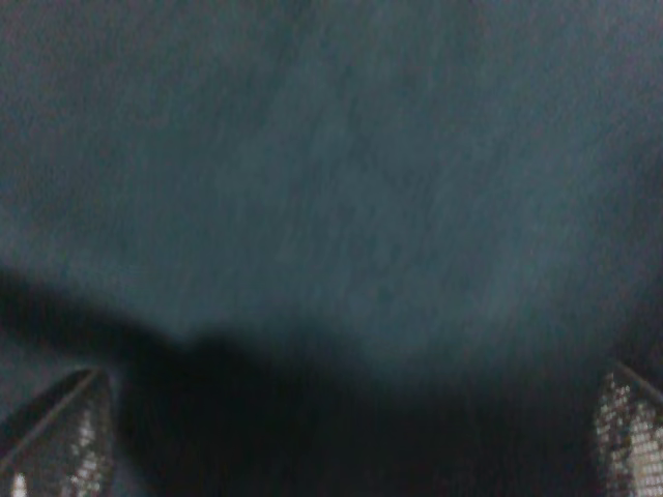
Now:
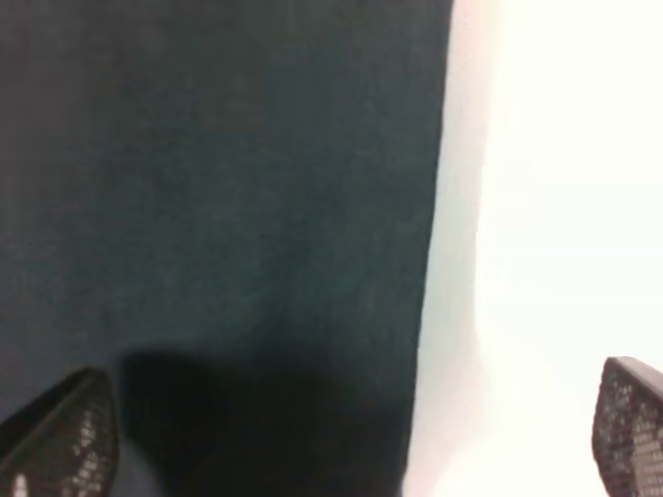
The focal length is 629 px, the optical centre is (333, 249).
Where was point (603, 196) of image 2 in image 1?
out of view
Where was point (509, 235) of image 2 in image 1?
out of view
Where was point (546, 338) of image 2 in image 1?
out of view
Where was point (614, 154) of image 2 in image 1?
out of view
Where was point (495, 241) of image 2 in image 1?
out of view
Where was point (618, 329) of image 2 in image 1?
out of view
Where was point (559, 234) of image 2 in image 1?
out of view
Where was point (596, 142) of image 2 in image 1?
out of view
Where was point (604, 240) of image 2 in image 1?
out of view
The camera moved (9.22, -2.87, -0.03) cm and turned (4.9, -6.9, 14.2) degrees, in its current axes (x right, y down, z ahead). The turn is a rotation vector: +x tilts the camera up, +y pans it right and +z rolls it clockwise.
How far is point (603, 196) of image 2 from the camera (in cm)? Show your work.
In image 1: out of view, so can't triangulate
Depth: about 14.2 cm
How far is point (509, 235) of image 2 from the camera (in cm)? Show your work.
In image 1: out of view, so can't triangulate
Depth: about 14.4 cm
